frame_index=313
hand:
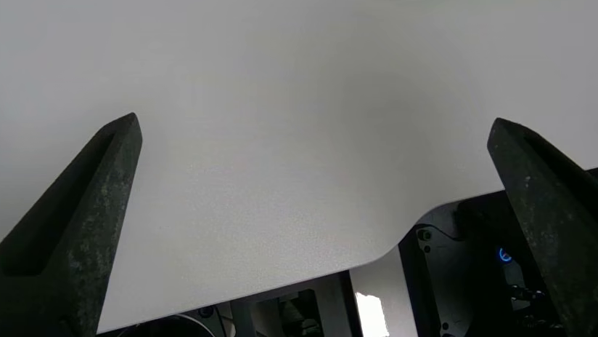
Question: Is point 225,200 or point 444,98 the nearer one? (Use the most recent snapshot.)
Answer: Point 225,200 is in front.

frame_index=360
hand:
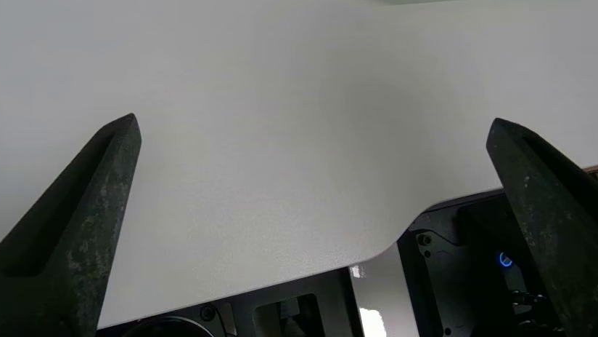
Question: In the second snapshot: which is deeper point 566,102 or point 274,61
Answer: I think point 566,102.

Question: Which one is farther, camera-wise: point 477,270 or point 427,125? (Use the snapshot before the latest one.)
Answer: Farther: point 477,270

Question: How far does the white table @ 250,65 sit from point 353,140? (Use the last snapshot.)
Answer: Roughly 8.1 cm in a straight line.

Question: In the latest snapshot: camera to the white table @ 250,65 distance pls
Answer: The camera is 28.9 cm from the white table @ 250,65.

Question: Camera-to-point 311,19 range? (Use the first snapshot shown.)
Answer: Somewhere near 29.4 cm.

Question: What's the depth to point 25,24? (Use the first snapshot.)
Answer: Its depth is about 24.4 cm.

